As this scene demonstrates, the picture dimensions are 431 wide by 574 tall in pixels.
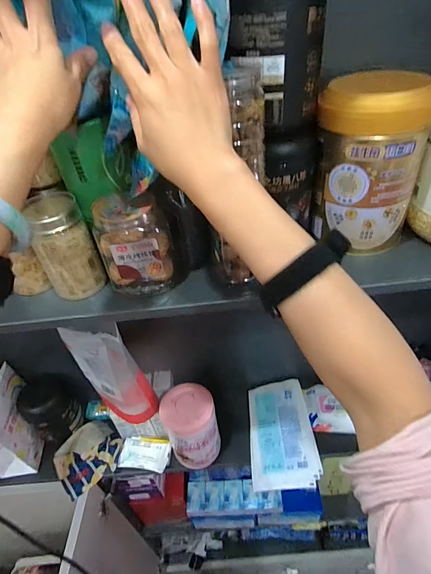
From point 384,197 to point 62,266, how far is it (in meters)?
0.396

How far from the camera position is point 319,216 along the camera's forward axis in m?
0.468

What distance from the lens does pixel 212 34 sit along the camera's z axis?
263mm

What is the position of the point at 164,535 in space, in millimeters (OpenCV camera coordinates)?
(-181, 882, 1225)

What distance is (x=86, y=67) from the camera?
1.057 ft

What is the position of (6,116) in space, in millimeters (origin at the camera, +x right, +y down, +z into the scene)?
(-158, -129, 261)

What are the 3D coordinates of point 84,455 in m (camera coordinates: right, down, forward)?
(-0.282, 0.364, 0.746)

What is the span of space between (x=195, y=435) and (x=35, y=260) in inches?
16.40

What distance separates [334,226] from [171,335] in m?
0.465

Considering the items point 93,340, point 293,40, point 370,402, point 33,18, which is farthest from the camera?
point 93,340

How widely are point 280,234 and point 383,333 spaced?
105mm

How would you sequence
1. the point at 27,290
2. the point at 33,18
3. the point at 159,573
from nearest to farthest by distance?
the point at 33,18
the point at 27,290
the point at 159,573

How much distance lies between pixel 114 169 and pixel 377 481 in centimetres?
39.4

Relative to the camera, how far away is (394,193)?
0.416 m

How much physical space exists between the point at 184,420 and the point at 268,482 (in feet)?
0.743

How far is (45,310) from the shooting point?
45.1 centimetres

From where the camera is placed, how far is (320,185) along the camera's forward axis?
44.6 centimetres

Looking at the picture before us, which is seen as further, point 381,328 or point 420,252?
point 420,252

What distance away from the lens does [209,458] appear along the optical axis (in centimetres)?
72.0

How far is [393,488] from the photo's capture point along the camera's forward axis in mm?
207

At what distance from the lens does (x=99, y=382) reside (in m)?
0.631

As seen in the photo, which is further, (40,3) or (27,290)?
(27,290)

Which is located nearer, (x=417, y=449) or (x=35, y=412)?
(x=417, y=449)
